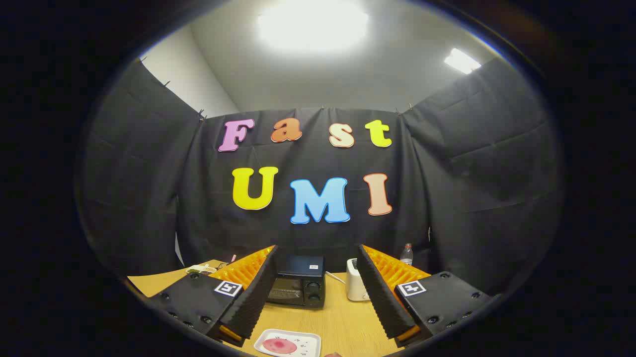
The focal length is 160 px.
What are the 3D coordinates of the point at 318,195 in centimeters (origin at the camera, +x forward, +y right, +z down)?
(95.5, -2.0, 6.8)

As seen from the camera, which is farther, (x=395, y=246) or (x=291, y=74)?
(x=291, y=74)

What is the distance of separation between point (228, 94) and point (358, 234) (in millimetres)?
3092

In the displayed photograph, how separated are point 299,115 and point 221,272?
4.185 ft

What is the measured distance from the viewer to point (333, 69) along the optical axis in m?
1.756

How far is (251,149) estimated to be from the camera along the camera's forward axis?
1023mm

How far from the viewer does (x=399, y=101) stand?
7.234 feet

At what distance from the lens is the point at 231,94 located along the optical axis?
2.110m

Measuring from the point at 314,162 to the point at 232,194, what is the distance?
1.876 feet

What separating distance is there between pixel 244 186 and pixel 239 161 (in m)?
0.209

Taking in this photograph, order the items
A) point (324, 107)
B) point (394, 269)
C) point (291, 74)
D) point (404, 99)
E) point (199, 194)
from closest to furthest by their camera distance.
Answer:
point (394, 269), point (199, 194), point (324, 107), point (291, 74), point (404, 99)

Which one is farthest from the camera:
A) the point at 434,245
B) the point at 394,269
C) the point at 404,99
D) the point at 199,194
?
the point at 404,99

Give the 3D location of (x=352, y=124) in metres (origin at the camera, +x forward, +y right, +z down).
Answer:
(1.133, 0.228, -0.521)

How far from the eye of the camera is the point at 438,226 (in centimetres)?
71.6

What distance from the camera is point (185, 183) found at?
2.896 feet

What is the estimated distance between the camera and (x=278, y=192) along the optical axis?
0.946m

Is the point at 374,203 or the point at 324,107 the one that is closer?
the point at 374,203

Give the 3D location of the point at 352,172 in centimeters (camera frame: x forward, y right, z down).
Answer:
(101.1, 19.1, -8.9)

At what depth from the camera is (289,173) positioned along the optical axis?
0.986m

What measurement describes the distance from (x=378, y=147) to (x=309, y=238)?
2.737 ft

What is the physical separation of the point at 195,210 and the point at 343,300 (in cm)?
104.5

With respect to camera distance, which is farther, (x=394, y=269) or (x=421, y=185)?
(x=421, y=185)

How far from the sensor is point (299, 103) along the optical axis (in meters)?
2.455
